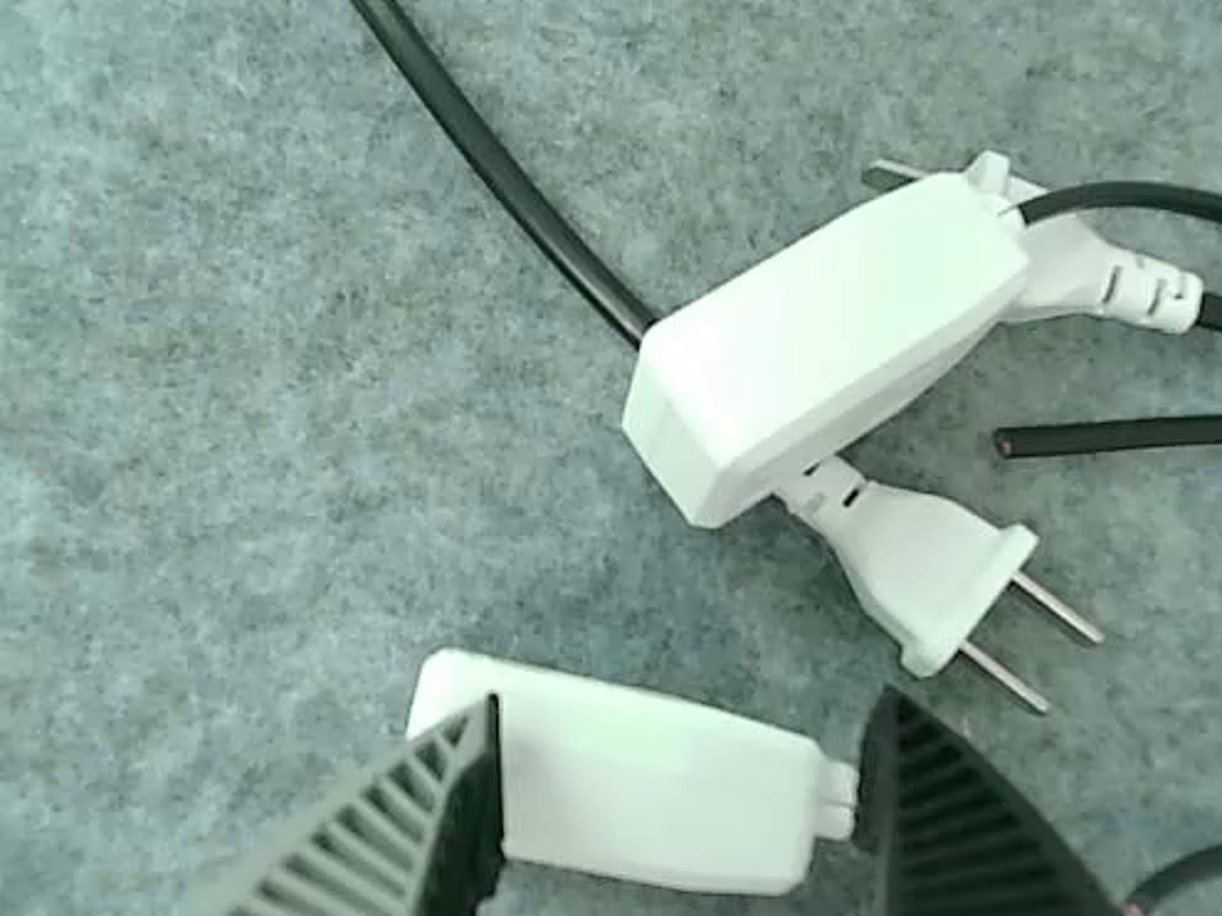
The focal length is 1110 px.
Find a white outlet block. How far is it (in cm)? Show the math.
Location: (635, 803)
Opposite edges: (608, 877), (648, 691)
Span in pixels = sqrt((648 - 608)**2 + (877 - 691)**2) = 190 px
Actual span ~ 2.2 cm
Depth = focal length * actual span / span in pixels = 1110 * 2.2 / 190 = 12.9 cm
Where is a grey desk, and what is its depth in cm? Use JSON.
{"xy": [132, 314], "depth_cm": 15.6}
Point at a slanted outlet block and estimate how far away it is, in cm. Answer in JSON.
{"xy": [820, 351], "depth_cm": 13.5}
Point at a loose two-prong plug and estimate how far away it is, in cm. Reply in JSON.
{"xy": [944, 591], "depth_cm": 15.4}
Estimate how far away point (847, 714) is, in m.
0.163
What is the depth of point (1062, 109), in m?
0.182
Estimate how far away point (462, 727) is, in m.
0.119
